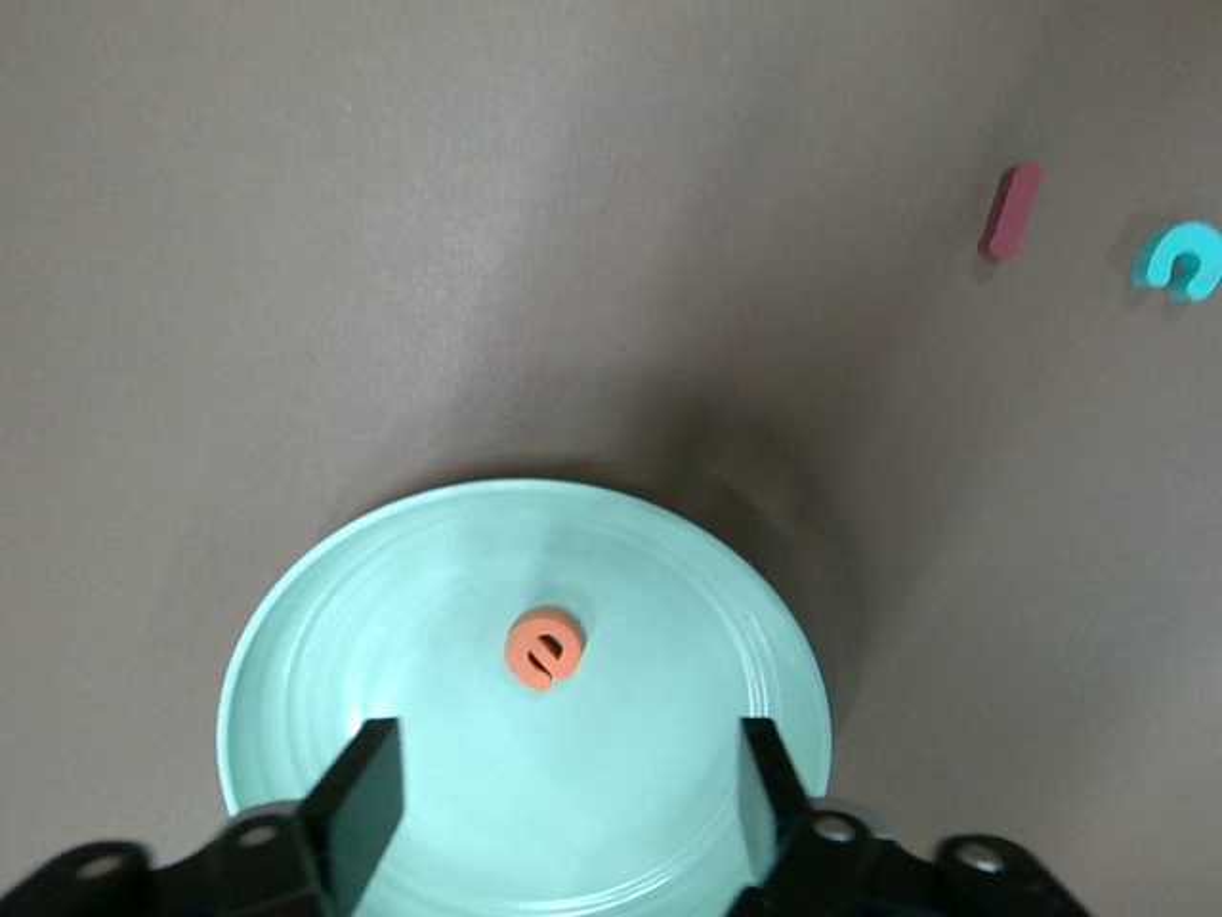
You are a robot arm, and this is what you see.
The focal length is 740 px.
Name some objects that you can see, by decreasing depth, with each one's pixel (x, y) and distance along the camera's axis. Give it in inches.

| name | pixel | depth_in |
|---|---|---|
| mint green plate | [610, 789] | 10.3 |
| turquoise plastic letter | [1184, 258] | 9.1 |

